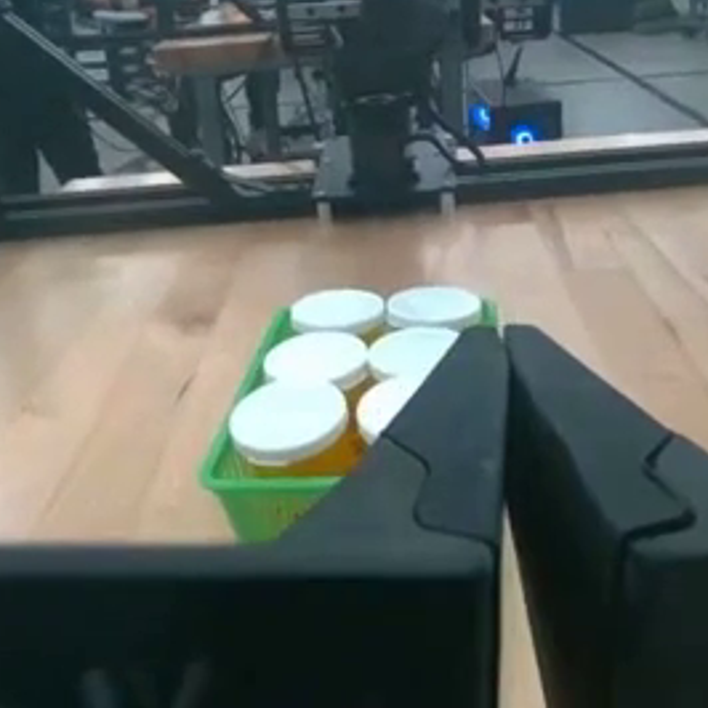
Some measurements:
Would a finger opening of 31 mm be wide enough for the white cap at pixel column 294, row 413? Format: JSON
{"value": false}
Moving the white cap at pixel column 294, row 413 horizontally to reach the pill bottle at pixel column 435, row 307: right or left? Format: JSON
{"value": "right"}
